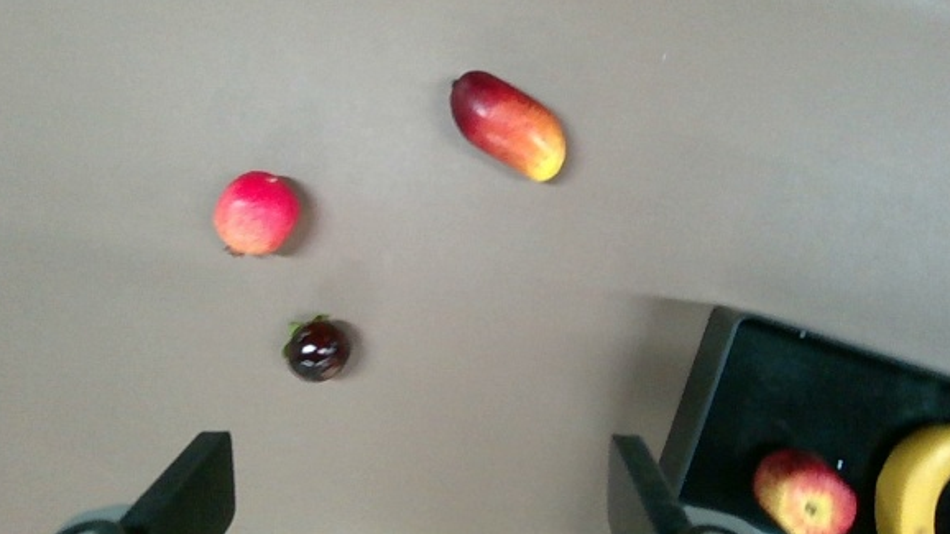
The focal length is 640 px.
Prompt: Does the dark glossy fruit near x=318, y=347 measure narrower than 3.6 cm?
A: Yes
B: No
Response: B: No

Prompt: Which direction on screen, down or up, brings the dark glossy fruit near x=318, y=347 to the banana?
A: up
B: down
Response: B: down

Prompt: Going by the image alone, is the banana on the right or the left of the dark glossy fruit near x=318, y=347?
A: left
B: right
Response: B: right

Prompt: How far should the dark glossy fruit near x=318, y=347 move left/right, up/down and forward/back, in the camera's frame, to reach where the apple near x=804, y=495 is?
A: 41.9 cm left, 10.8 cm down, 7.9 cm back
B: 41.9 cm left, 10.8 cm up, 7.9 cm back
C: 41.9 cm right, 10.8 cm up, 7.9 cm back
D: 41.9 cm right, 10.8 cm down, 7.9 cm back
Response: D: 41.9 cm right, 10.8 cm down, 7.9 cm back

